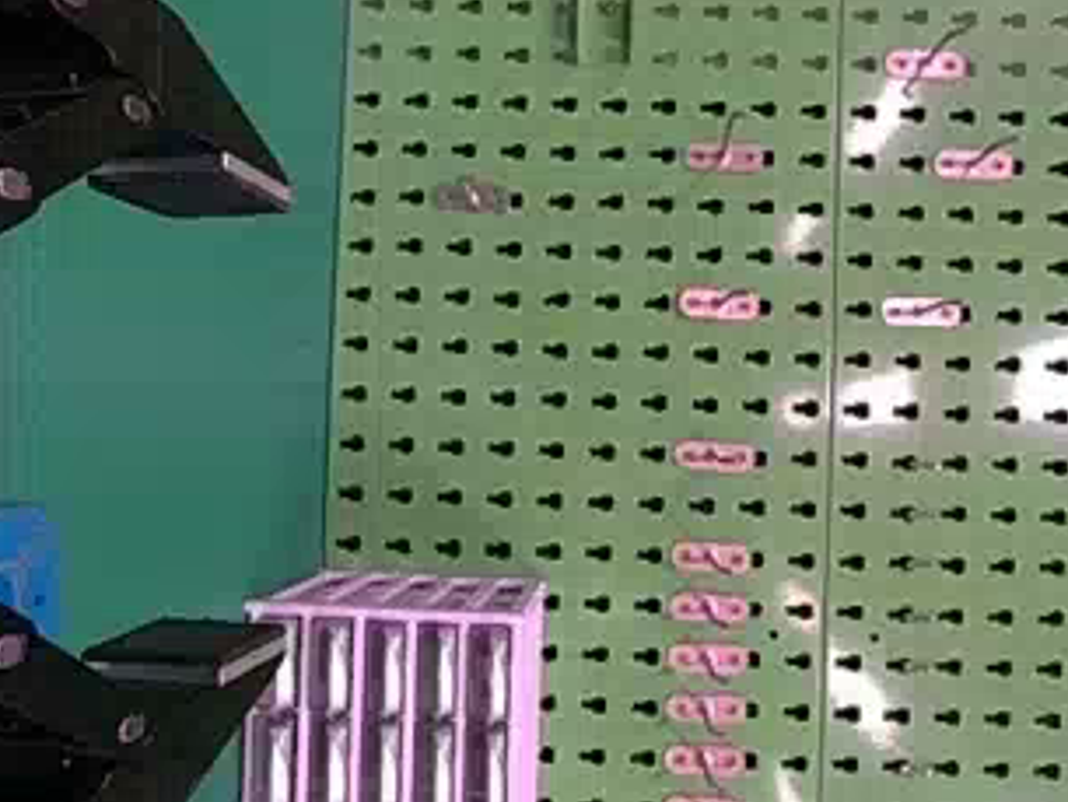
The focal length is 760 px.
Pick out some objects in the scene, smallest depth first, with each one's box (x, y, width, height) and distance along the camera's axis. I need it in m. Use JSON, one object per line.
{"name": "pink pegboard hook", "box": [665, 693, 84, 39], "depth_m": 0.737}
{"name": "pink pegboard hook", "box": [665, 746, 84, 35], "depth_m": 0.737}
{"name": "pink pegboard hook", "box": [935, 147, 84, 35], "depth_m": 0.742}
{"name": "pink pegboard hook", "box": [672, 543, 81, 35], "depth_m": 0.743}
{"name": "pink pegboard hook", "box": [669, 644, 84, 35], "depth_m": 0.743}
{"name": "pink pegboard hook", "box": [882, 298, 88, 31], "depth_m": 0.743}
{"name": "pink pegboard hook", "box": [669, 592, 84, 35], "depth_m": 0.744}
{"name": "pink pegboard hook", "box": [676, 441, 84, 35], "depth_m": 0.746}
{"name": "pink pegboard hook", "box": [679, 287, 84, 35], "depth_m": 0.747}
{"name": "pink pegboard hook", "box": [686, 144, 84, 31], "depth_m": 0.749}
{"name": "pink pegboard hook", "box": [886, 49, 84, 32], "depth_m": 0.755}

